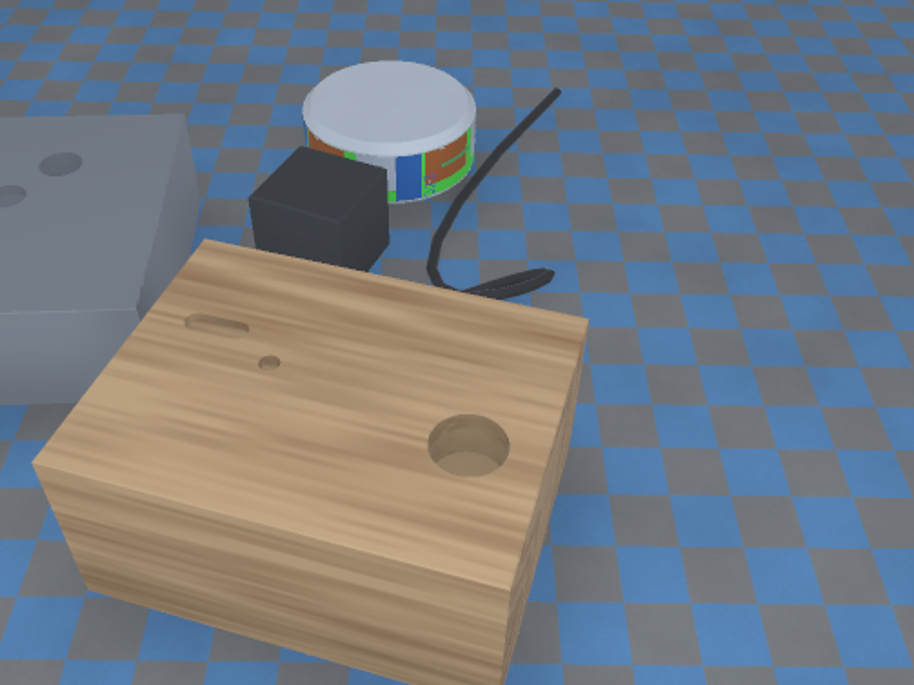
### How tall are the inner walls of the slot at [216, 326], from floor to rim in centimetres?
0.4

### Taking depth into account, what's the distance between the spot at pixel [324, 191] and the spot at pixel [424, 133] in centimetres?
7.2

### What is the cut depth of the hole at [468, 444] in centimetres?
1.8

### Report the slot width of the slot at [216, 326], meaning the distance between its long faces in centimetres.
0.8

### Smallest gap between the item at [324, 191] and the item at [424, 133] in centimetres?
2.1

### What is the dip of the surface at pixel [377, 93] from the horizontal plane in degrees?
0

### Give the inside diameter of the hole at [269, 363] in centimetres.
0.7

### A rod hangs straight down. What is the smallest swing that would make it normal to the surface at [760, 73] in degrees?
0

